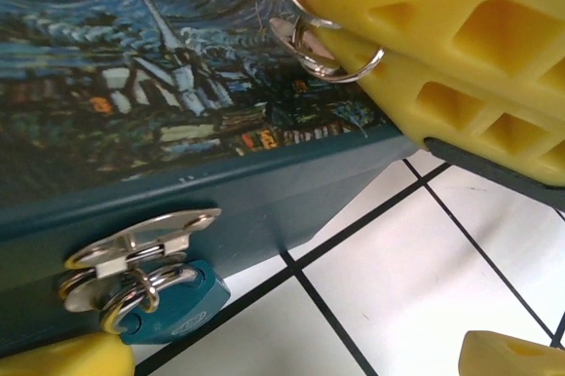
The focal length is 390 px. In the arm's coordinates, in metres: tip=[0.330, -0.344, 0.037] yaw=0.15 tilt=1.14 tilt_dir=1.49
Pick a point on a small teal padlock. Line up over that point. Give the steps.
Small teal padlock: pixel (182, 305)
Spot straight below the gripper: (252, 373)
Offset right in the image ≈ -0.028 m
Offset up in the image ≈ 0.006 m
Image right, in the arm's axes = (cos(yaw), sin(yaw)) = (cos(0.15), sin(0.15)) = (0.989, 0.149)
Image up, in the arm's axes = (-sin(yaw), cos(yaw)) = (-0.149, 0.989)
Move = offset right * image right + offset up * image up = -0.028 * (0.989, 0.149) + 0.006 * (-0.149, 0.989) = (-0.029, 0.002) m
Target = tip + move = (0.330, -0.344) + (-0.029, 0.002) = (0.301, -0.342) m
Length of the move = sqrt((-0.029)^2 + 0.002^2) = 0.029 m
Lined up before moving (within 0.02 m)? 0.029 >= 0.02, so no
